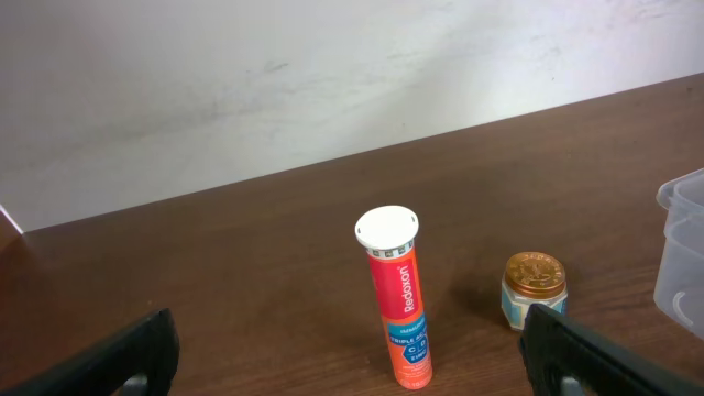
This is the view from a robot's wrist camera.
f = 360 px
How far left or right should I steer the arm to line up with the tube seen at (x=398, y=303)? (Unit: centimeters)
Answer:
2.5 cm right
How far left or right should I steer the arm to line up with the jar seen at (x=535, y=288)? (Unit: centimeters)
Answer:
12.2 cm right
how much further forward from fingertips to the jar seen at (x=535, y=288)
(Unit: centimeters)
Answer:
Approx. 11.6 cm
Along the gripper's axis, how far is the tube seen at (x=398, y=303) ahead of the jaws? (Unit: centimeters)
Answer:
Approx. 8.1 cm
